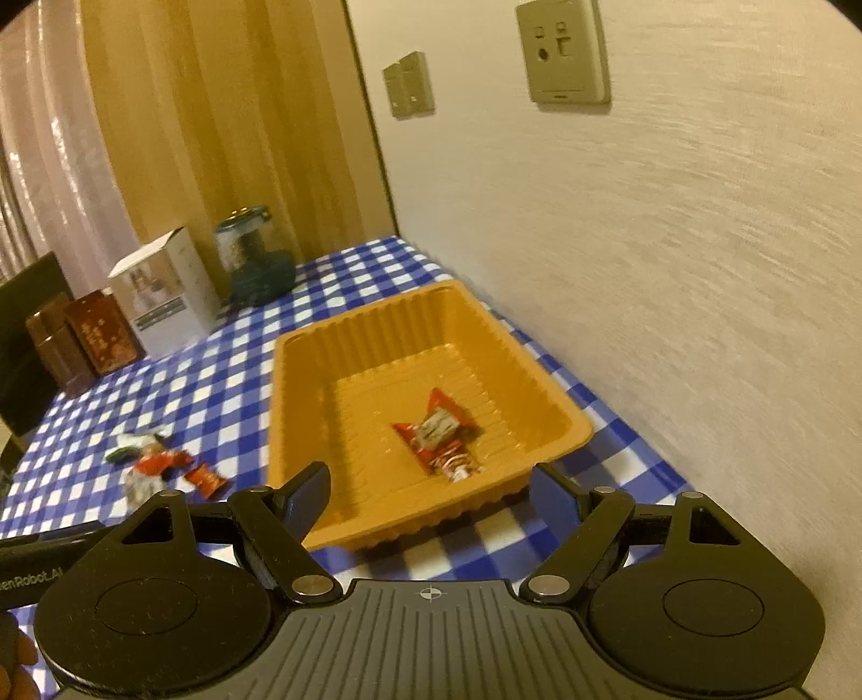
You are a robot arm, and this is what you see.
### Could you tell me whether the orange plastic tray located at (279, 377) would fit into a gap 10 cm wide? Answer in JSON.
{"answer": false}

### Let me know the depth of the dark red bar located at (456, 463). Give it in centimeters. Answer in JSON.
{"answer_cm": 30.1}

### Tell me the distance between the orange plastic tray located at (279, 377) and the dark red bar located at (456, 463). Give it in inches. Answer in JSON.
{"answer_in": 7.1}

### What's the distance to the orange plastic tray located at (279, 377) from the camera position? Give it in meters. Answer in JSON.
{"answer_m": 0.358}

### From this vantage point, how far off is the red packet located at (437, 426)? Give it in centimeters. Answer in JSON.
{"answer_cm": 31.8}

